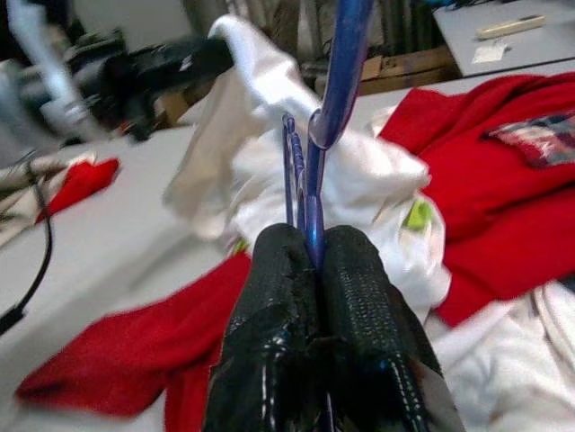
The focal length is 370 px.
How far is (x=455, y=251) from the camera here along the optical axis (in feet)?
0.797

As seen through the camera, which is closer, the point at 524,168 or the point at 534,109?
the point at 524,168

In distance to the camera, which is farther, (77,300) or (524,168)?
(77,300)

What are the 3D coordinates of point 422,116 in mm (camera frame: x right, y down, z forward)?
(175, -126, 468)

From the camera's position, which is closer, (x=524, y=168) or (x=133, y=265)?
(x=524, y=168)

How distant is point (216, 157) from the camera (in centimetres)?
32.2

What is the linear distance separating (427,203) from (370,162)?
0.050 meters

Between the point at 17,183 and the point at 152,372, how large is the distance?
55.2 cm

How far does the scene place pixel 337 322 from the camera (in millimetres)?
62

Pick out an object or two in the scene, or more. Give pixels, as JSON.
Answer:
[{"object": "blue wire", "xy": [313, 202]}]

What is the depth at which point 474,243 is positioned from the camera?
0.245m

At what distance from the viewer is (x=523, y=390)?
187 mm

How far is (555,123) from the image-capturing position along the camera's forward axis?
0.978 ft

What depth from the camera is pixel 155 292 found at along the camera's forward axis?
1.273 ft

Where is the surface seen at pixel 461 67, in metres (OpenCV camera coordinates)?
(0.345, -0.292, 0.718)

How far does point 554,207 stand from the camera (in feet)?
0.816
